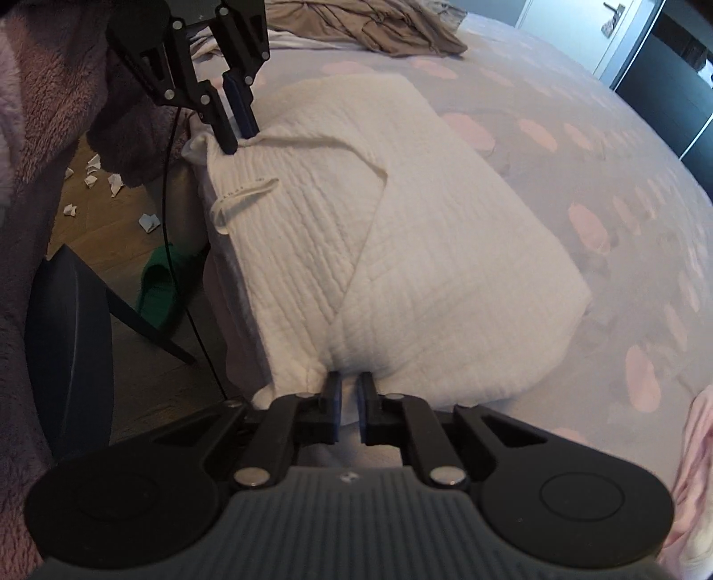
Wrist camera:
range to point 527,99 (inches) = 18
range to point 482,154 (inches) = 13
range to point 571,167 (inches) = 14
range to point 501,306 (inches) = 6
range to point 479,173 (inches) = 8
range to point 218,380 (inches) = 25
